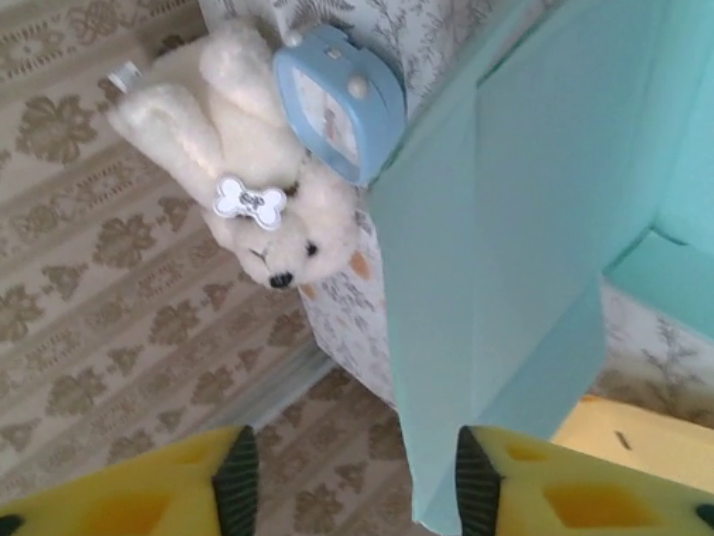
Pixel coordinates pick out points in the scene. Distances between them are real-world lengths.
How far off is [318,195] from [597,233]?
0.25 meters

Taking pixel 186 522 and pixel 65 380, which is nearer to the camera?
pixel 186 522

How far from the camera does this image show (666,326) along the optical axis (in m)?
0.30

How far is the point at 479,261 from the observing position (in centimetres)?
16.3

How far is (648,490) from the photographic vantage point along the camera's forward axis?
0.223ft

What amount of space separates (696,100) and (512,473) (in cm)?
20.7

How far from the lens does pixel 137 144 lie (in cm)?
37.1

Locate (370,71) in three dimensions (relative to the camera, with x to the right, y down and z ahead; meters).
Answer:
(0.008, -0.116, 0.320)

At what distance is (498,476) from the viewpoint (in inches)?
2.84

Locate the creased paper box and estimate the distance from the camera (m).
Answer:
(511, 236), 0.172 m

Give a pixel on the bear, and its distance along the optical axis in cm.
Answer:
(250,186), 41.7 cm

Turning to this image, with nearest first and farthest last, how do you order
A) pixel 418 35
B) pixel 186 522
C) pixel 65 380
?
pixel 186 522
pixel 418 35
pixel 65 380

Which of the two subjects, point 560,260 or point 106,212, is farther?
point 106,212

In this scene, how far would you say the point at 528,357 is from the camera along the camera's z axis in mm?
214

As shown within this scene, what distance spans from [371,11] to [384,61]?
0.100 feet

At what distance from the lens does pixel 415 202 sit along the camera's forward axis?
13.0 cm

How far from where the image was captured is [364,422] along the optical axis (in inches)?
32.03

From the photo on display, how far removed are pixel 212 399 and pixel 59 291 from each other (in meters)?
0.30

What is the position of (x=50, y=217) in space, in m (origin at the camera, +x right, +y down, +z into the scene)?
(-0.297, -0.049, 0.522)

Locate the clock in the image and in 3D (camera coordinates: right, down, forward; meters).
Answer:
(339, 102), at (-0.010, -0.097, 0.317)
